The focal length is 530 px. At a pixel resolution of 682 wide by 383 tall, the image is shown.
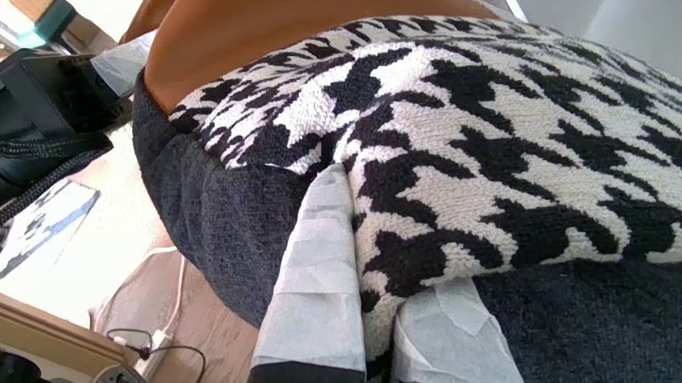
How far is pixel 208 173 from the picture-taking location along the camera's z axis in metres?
0.185

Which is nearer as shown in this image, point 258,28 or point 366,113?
point 366,113

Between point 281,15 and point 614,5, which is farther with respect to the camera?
point 614,5

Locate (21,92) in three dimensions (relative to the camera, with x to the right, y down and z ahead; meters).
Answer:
(-0.177, -0.055, 0.289)

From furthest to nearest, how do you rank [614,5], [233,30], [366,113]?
1. [614,5]
2. [233,30]
3. [366,113]

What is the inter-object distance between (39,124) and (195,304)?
1373 mm

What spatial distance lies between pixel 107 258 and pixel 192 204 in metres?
2.196

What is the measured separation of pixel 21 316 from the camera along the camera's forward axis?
136.0 cm

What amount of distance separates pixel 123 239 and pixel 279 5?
7.015ft

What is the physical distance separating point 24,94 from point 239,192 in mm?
196

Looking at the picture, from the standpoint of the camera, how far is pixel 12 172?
0.310 m

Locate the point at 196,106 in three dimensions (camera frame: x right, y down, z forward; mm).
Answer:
(-61, -36, 225)

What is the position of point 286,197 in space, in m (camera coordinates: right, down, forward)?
(-0.016, 0.002, 0.157)

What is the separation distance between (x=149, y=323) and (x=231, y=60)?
1.617m

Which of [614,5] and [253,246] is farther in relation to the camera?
[614,5]

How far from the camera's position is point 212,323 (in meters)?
1.480

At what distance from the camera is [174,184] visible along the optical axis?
211mm

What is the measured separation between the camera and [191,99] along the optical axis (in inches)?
9.14

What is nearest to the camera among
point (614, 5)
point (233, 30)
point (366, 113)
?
point (366, 113)

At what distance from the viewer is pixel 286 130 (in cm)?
16.0

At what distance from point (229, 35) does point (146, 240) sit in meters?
1.942

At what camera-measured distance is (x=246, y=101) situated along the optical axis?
0.645 ft

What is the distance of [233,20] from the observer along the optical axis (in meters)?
0.255
